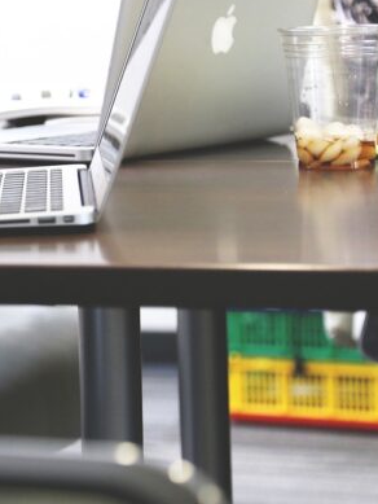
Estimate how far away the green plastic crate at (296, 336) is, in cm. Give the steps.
Opposite edges: (228, 350), (364, 356)
True span ≈ 23.6 cm
Span in the image = sqrt((364 - 228)^2 + (356 - 350)^2) = 136 px
Focal length ≈ 2010 px
Distance from the camera = focal length * true span / span in the image = 2010 * 23.6 / 136 = 348.8 cm
